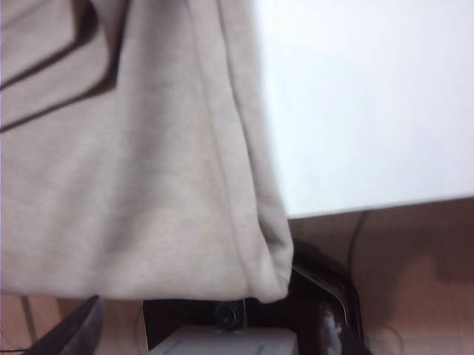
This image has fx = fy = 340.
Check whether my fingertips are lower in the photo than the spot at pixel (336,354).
No.
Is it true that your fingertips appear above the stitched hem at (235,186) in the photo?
No.
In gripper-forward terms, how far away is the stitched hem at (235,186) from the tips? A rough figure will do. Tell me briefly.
Looks like 4 centimeters.
